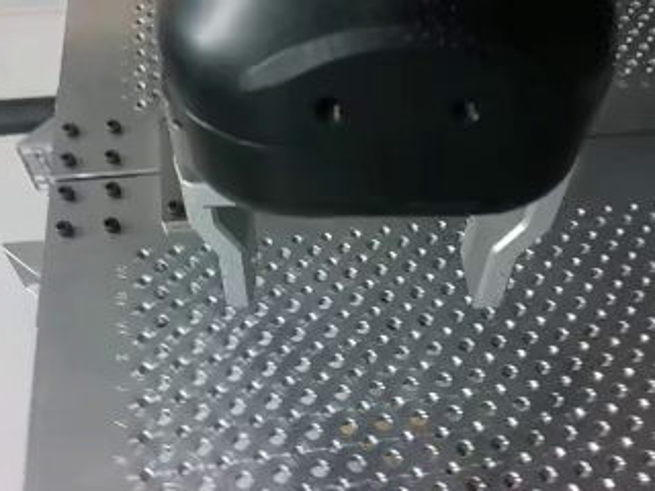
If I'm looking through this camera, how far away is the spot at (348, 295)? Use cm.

Maybe 39 centimeters.

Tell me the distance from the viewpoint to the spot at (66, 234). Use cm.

It's 40 centimeters away.

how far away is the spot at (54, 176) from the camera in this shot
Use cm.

43 centimeters from the camera.

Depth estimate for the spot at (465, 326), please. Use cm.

38 centimeters from the camera.

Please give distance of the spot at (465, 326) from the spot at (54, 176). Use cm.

I'd say 30 centimeters.

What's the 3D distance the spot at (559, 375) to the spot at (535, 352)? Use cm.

Around 2 centimeters.

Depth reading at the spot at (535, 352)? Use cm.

Depth: 38 centimeters.

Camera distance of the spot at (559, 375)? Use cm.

Approximately 37 centimeters.

